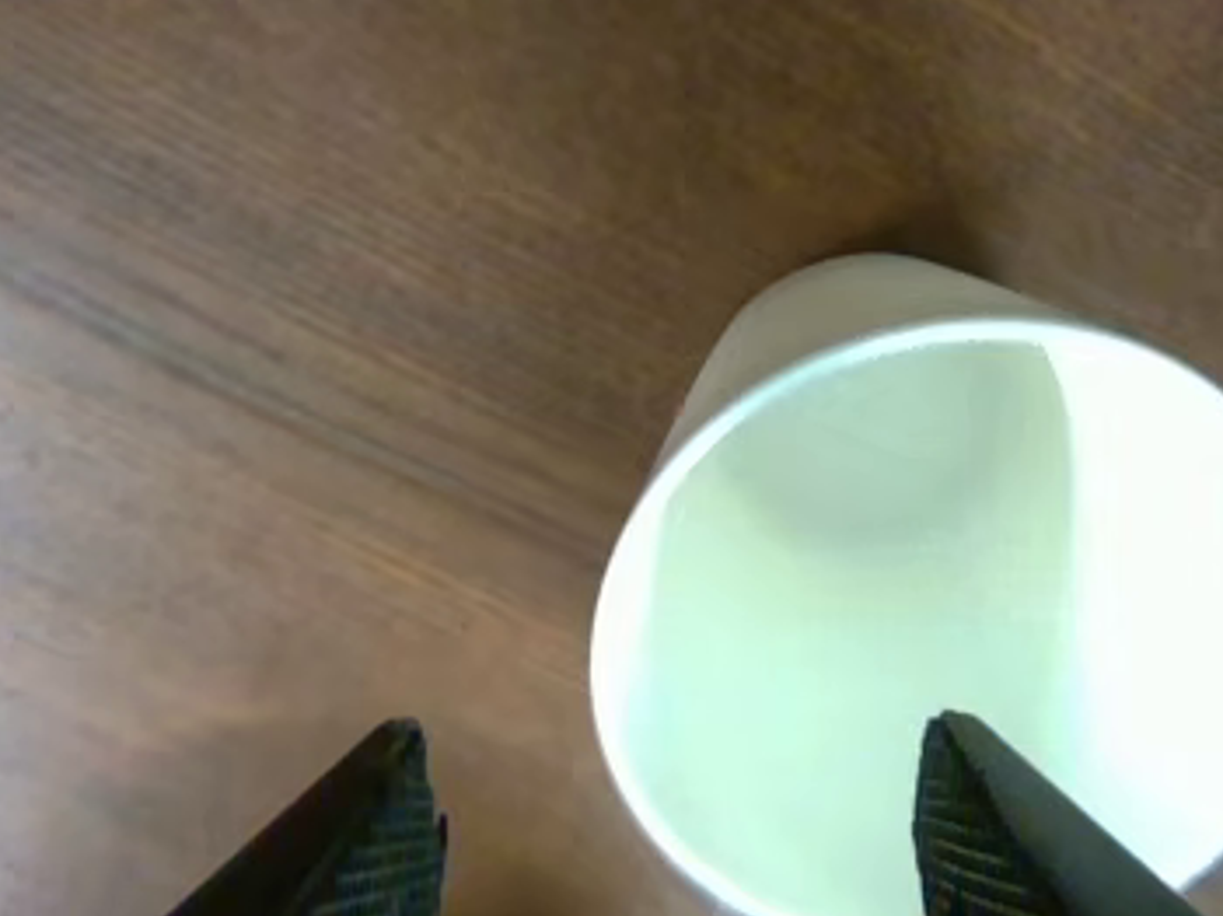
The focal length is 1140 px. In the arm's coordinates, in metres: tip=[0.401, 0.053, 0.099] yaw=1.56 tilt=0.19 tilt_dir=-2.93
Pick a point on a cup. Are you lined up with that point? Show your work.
Cup: at (976, 515)
Spot straight below the gripper: (710, 402)
Offset right in the picture ≈ 0.046 m
Offset up in the picture ≈ -0.017 m
Picture right, in the arm's axes = (cos(yaw), sin(yaw)) = (cos(1.56), sin(1.56)) = (0.011, 1.000)
Picture up, in the arm's axes = (-sin(yaw), cos(yaw)) = (-1.000, 0.011)
Move = offset right · picture right + offset up · picture up = 0.046 · (0.011, 1.000) + (-0.017) · (-1.000, 0.011) = (0.018, 0.046) m
New position = tip + move = (0.401, 0.053) + (0.018, 0.046) = (0.419, 0.099) m
Length of the move = √(0.018² + 0.046²) = 0.049 m
Lined up (within 0.02 m)? 0.049 ≥ 0.02, so no
